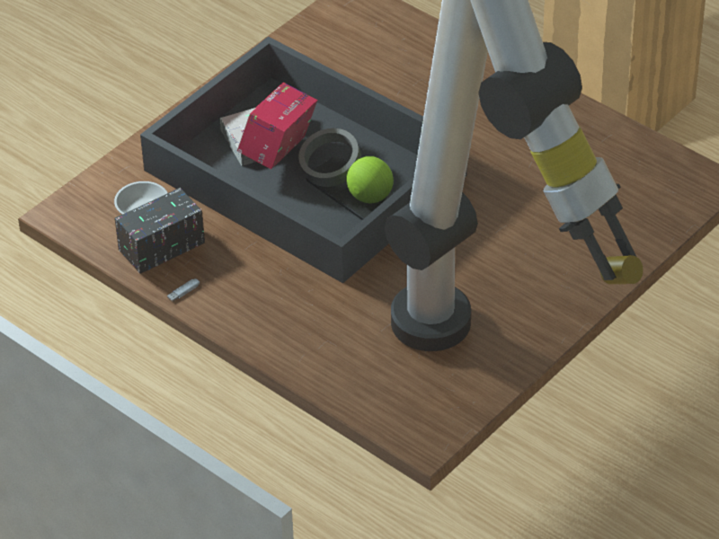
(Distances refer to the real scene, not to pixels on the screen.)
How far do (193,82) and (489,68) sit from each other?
139.2cm

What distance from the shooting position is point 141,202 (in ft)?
12.396

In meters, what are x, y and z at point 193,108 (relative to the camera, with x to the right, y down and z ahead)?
(-0.258, -0.251, 3.845)

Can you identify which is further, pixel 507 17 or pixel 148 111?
pixel 148 111

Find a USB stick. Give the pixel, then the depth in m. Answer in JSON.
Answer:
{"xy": [183, 289], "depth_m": 3.638}

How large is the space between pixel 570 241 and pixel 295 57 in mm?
548

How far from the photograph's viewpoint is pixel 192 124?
3.863 meters

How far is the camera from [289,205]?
12.367 feet

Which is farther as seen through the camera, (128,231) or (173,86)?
(173,86)

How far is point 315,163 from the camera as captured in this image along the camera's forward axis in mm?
3837

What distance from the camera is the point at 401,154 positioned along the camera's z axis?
3848 millimetres

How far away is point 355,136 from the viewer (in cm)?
387.8

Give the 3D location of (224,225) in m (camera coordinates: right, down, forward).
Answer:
(-0.205, -0.067, 3.745)

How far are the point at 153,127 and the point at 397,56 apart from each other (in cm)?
45.9

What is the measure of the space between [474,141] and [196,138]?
1.428 feet

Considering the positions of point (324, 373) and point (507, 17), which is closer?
point (507, 17)

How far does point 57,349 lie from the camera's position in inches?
185.54

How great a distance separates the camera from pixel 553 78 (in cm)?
306.4

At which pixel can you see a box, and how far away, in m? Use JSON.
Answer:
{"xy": [160, 230], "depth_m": 3.642}
